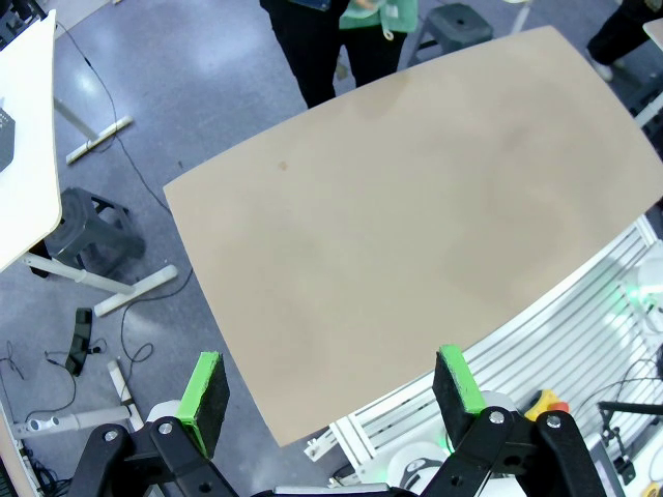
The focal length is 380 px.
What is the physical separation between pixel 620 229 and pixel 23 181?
1591 mm

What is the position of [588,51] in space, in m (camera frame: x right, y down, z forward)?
(1.690, -1.340, 1.781)

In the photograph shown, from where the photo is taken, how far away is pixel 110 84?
6.496 ft

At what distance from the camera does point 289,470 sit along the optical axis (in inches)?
55.19

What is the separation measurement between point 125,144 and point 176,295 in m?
0.954

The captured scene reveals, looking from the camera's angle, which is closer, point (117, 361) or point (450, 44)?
point (450, 44)

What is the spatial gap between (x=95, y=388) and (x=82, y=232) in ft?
2.613

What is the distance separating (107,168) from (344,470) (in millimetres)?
1962

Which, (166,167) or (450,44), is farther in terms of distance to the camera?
(166,167)

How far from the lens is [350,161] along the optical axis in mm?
766

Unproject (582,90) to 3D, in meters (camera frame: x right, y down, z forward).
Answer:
(0.689, -0.452, 0.795)

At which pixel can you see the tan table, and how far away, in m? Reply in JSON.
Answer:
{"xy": [414, 237], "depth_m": 0.718}

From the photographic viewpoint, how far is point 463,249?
2.321ft

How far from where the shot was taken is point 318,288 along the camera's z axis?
2.308ft

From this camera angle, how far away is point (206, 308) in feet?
5.308

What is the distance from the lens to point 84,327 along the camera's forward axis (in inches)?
62.05

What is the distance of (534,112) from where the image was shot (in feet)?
2.557

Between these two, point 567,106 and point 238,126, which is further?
point 238,126
